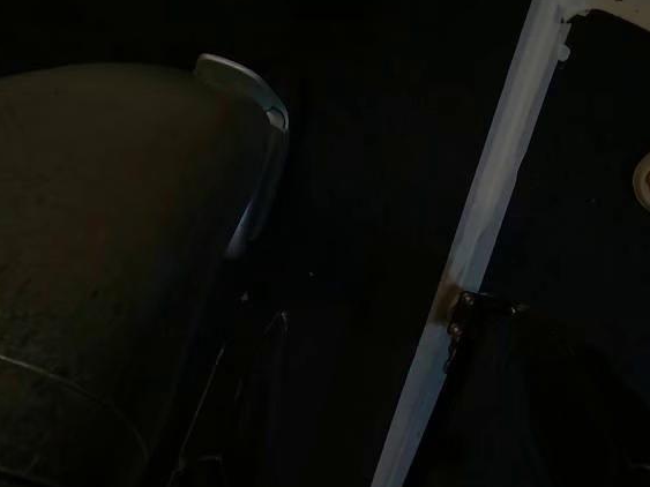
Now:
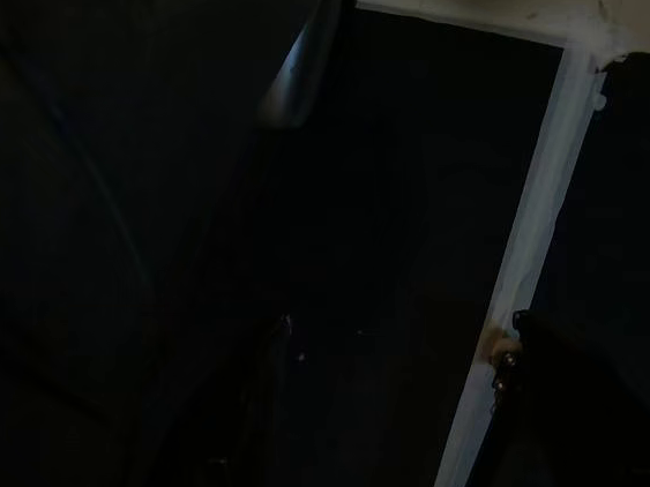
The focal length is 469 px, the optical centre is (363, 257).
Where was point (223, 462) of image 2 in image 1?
on the gripper
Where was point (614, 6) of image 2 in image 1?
out of view
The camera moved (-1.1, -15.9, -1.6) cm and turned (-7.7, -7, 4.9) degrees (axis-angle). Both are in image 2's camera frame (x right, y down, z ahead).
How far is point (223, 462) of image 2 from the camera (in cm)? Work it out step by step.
Same point in image 1: it moves with the camera, so can't triangulate
Depth by eye ≈ 7.0 cm
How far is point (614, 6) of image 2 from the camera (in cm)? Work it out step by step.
Same point in image 1: out of view, so can't triangulate
Depth by eye ≈ 51.1 cm
